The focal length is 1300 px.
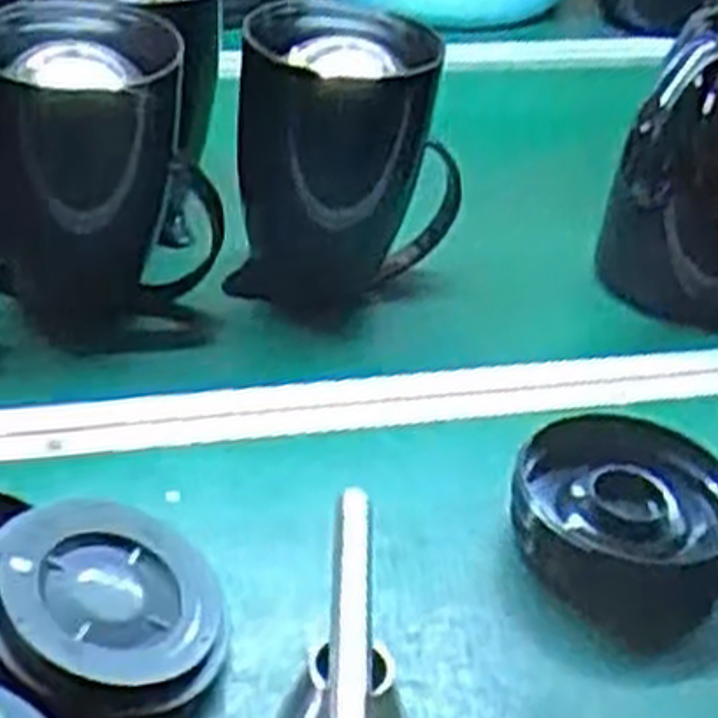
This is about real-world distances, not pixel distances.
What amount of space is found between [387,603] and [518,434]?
0.152m

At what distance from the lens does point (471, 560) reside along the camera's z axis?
2.394ft

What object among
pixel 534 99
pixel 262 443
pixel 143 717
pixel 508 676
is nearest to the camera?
pixel 143 717

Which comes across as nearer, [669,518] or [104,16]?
[669,518]

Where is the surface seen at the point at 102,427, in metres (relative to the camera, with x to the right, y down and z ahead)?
(-0.152, 0.041, 0.764)

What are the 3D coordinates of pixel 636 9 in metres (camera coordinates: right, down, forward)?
(0.307, -0.389, 1.468)

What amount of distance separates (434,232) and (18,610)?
49.2cm

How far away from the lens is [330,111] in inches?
34.82

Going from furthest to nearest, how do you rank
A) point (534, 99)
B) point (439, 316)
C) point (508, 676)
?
1. point (534, 99)
2. point (439, 316)
3. point (508, 676)

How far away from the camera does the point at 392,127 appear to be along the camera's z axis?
89.3 cm

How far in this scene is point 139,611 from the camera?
0.620 m

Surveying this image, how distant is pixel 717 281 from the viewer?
0.992m

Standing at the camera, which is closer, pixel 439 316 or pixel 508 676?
pixel 508 676

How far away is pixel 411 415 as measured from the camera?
0.834 meters

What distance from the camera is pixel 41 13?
0.826 metres

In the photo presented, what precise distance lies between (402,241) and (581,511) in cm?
28.6

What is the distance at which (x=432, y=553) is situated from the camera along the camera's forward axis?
0.730 m

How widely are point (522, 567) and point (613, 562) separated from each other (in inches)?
1.95

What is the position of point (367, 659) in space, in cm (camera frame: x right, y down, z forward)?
(0.4, 13.2, 57.9)

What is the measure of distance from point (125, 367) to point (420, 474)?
22.2cm

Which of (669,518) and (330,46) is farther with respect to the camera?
(330,46)

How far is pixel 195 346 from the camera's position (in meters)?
0.874

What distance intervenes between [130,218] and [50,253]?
0.063 meters
